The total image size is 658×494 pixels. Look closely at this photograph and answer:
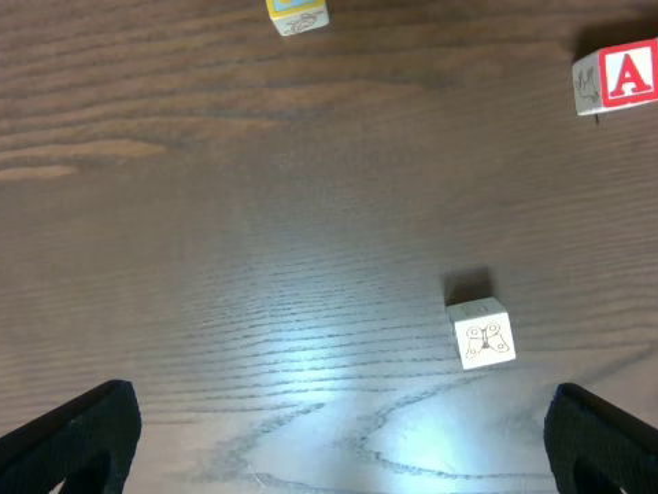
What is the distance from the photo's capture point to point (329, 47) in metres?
0.259

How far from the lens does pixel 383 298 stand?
0.920 feet

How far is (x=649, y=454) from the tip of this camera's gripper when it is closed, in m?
0.056

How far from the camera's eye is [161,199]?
282mm

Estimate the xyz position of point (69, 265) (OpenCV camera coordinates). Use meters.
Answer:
(-0.171, 0.012, 0.295)

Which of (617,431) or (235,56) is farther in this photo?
(235,56)

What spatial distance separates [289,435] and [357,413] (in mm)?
49

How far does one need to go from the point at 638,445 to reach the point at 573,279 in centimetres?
22.7

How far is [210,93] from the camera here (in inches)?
10.60

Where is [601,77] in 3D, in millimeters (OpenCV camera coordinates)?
(137, -85, 219)

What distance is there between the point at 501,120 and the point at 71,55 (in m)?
0.261

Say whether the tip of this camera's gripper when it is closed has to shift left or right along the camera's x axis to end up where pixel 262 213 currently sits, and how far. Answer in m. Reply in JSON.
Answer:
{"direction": "left", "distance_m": 0.042}

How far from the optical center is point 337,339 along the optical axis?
287mm

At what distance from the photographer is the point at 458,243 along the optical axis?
27.1 cm

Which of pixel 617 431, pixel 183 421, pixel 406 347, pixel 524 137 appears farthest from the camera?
pixel 183 421

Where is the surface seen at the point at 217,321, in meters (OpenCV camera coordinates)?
(-0.073, 0.049, 0.293)

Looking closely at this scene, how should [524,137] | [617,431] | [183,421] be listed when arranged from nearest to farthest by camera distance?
1. [617,431]
2. [524,137]
3. [183,421]

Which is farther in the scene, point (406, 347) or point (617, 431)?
point (406, 347)

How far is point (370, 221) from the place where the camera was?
10.76 inches

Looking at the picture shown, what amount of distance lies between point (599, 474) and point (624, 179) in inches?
9.21

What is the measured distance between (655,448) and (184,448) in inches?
12.10

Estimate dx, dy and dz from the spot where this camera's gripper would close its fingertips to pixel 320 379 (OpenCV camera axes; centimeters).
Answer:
(-0.7, 5.3, 19.8)

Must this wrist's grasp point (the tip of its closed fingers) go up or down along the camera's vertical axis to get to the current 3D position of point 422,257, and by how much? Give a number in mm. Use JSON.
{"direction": "up", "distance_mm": 28}

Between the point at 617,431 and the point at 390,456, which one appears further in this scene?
the point at 390,456

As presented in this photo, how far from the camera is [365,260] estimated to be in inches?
10.93

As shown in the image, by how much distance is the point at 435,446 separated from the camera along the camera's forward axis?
0.294 meters

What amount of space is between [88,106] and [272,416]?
23.1cm
